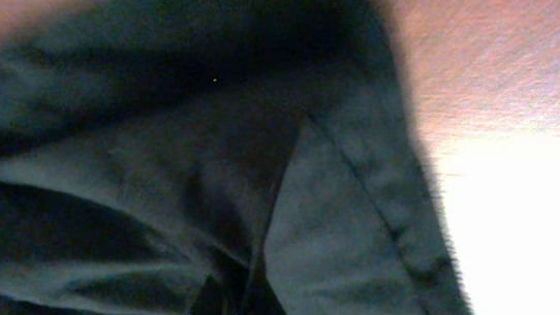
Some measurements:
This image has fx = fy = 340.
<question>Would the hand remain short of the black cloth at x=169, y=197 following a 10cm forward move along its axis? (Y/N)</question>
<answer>N.</answer>
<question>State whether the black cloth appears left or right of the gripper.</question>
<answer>Left, that's it.</answer>
